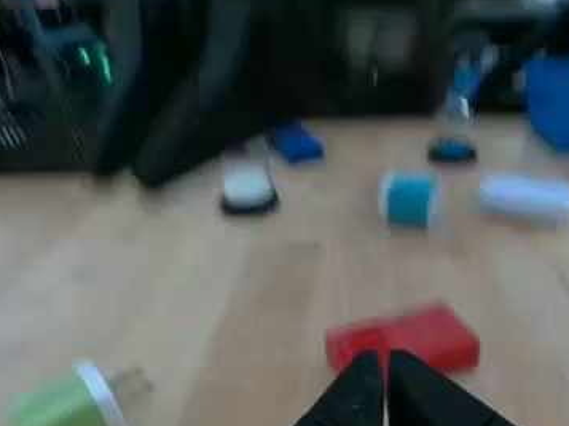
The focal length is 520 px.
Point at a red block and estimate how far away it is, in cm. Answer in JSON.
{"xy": [427, 332], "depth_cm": 23.2}
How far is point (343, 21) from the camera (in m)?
0.178
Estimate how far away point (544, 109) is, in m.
0.469
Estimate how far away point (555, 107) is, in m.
0.441
